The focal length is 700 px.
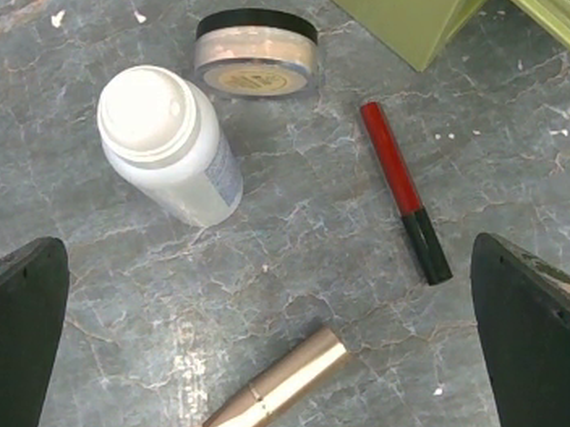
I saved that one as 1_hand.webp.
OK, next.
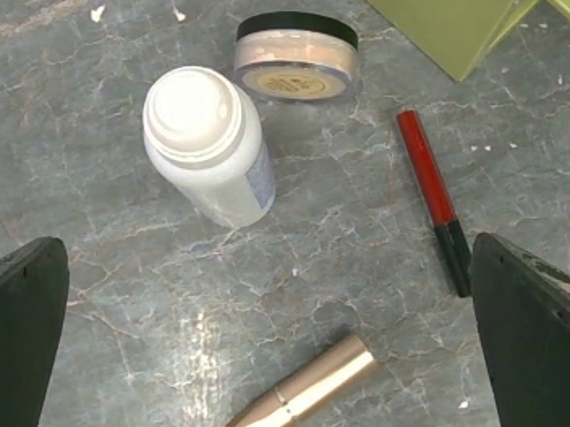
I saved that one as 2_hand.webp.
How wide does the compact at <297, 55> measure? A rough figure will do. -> 6 cm.
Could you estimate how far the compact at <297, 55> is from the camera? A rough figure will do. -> 33 cm.
